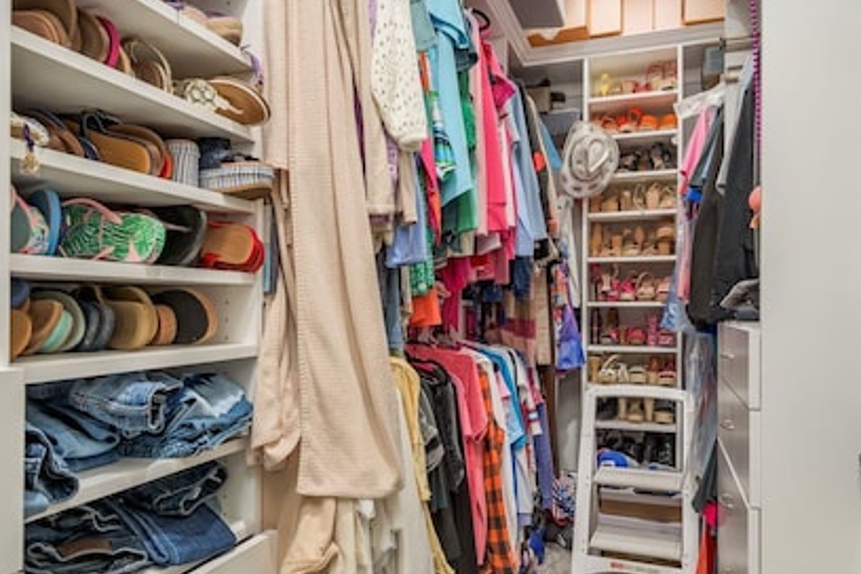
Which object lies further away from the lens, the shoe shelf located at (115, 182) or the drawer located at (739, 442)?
drawer

